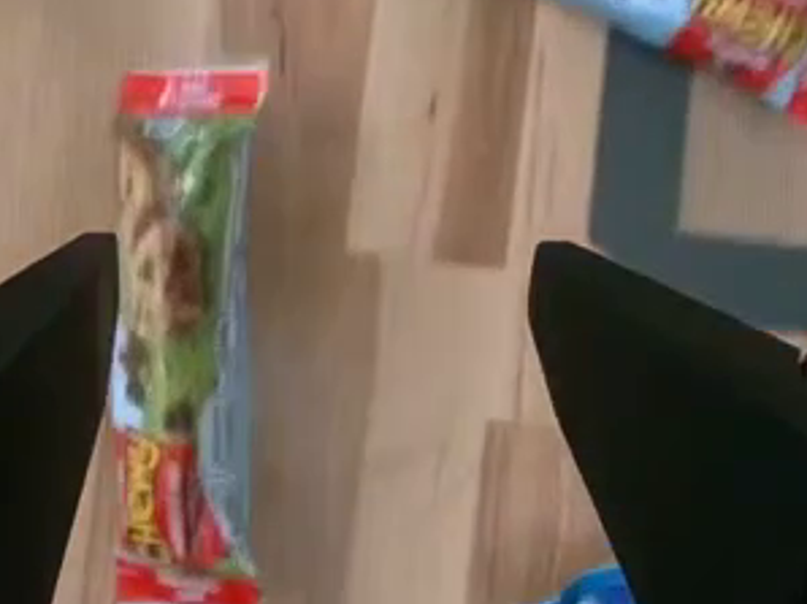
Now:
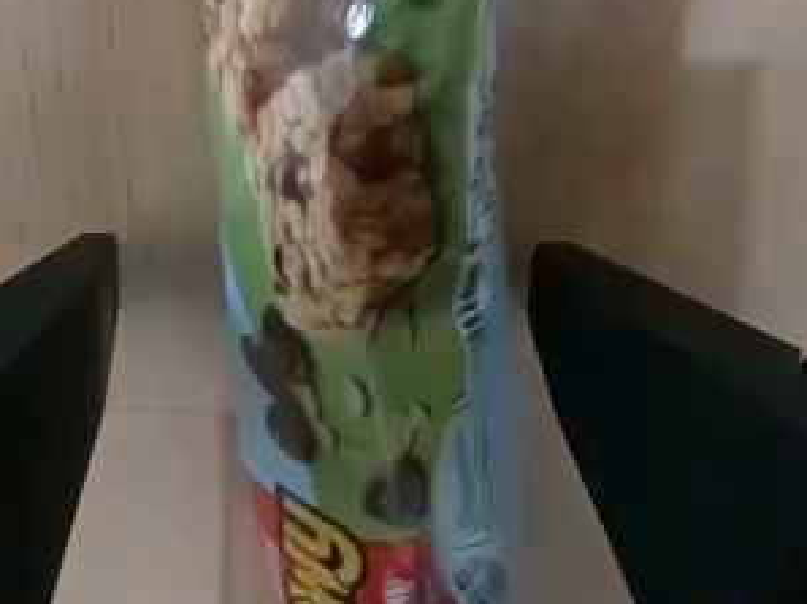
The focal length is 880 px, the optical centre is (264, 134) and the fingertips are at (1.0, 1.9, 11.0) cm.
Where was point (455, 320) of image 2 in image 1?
[214, 347]
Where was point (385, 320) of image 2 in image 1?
[180, 337]
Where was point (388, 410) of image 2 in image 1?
[177, 375]
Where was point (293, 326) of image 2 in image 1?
[140, 336]
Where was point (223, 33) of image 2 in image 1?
[128, 208]
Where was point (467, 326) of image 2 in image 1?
[220, 353]
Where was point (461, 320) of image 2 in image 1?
[217, 349]
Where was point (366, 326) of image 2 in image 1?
[171, 336]
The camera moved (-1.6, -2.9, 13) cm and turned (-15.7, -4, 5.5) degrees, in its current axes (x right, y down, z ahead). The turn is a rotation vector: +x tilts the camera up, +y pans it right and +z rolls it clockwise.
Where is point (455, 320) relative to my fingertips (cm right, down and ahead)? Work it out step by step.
Same point in image 1: (214, 347)
Lens distortion: small
Without the rotation = (214, 347) rotated by (15.7, 4, -5.5) degrees = (285, 103)
Shift in y = 103 − 320 = -217 px
Pixels from centre = 103 − 134 = -31 px
Depth = (focal length × move down − pixels from centre × move ahead) ÷ shift = (880 × (-2.9) − (-31) × 13) ÷ (-217) = (-2552 − (-403)) ÷ (-217) = -2149 ÷ (-217) = 9.9 cm
Right of the camera = (x − centre x) × depth ÷ focal length = (455 − 264) × 9.9 ÷ 880 = 2.1 cm
Down from the camera = (y − centre y) × depth ÷ focal length = (320 − 134) × 9.9 ÷ 880 = 2.1 cm
From the fingertips = (right, down, depth) − fingertips = (2.1, 2.1, 9.9) − (1.0, 1.9, 11.0) = (1.1, 0.2, -1.1) cm
Would the fingertips close on that exact spot? yes
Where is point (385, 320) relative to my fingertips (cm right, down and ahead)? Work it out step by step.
Same point in image 1: (180, 337)
Lens distortion: small
Without the rotation = (180, 337) rotated by (15.7, 4, -5.5) degrees = (251, 96)
Shift in y = 96 − 320 = -224 px
Pixels from centre = 96 − 134 = -38 px
Depth = (focal length × move down − pixels from centre × move ahead) ÷ shift = (880 × (-2.9) − (-38) × 13) ÷ (-224) = (-2552 − (-494)) ÷ (-224) = -2058 ÷ (-224) = 9.2 cm
Right of the camera = (x − centre x) × depth ÷ focal length = (385 − 264) × 9.2 ÷ 880 = 1.3 cm
Down from the camera = (y − centre y) × depth ÷ focal length = (320 − 134) × 9.2 ÷ 880 = 1.9 cm
From the fingertips = (right, down, depth) − fingertips = (1.3, 1.9, 9.2) − (1.0, 1.9, 11.0) = (0.3, 0.0, -1.8) cm
Would the fingertips close on that exact spot? yes
